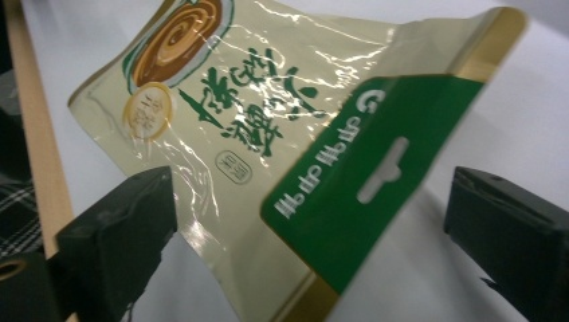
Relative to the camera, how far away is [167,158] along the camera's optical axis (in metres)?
0.13

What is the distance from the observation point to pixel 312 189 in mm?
107

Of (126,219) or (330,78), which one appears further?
(330,78)

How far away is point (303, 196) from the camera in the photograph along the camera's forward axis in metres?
0.11

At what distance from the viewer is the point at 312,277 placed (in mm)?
85

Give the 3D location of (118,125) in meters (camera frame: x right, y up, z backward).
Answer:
(-0.080, 0.017, -0.141)

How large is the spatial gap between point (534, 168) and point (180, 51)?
0.15 m

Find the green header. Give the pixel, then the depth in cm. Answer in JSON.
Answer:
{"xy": [363, 175], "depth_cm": 9.3}

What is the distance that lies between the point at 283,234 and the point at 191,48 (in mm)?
96

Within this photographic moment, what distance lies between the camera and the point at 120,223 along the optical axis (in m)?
0.06

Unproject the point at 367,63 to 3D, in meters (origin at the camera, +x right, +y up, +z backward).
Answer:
(0.036, 0.042, -0.127)

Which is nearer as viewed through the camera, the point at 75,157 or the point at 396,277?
the point at 396,277

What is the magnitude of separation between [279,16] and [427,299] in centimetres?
13.4

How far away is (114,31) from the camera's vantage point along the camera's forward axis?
18.3 cm

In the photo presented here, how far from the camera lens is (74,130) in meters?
0.15

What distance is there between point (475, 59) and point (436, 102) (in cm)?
1.8

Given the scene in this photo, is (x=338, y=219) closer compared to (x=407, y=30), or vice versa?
(x=338, y=219)

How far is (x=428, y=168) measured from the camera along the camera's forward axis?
0.08 meters
